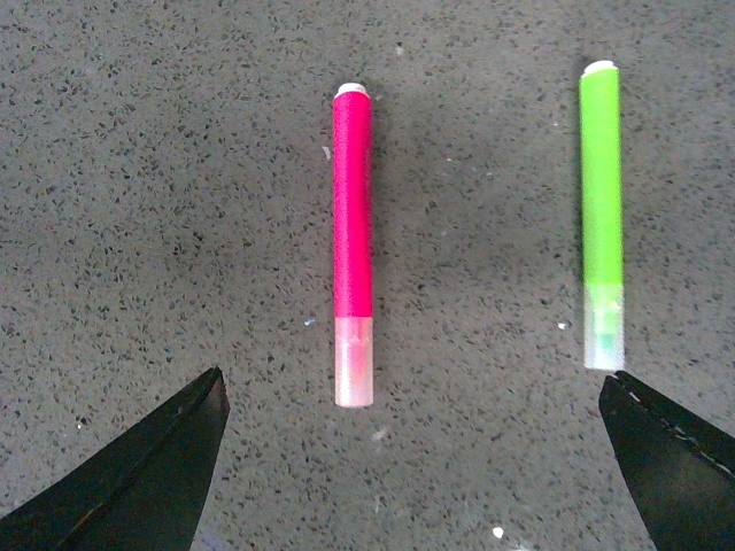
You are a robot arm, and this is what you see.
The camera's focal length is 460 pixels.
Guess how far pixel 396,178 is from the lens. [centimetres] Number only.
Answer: 19.5
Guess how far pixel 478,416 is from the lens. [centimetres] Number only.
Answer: 18.9
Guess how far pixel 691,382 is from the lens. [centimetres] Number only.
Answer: 19.3
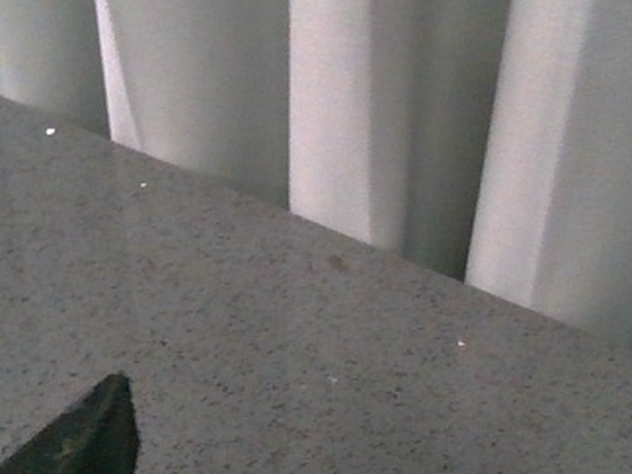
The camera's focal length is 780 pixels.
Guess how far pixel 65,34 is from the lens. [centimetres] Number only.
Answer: 55.2
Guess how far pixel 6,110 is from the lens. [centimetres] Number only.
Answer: 59.4
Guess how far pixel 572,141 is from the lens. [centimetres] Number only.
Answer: 34.3
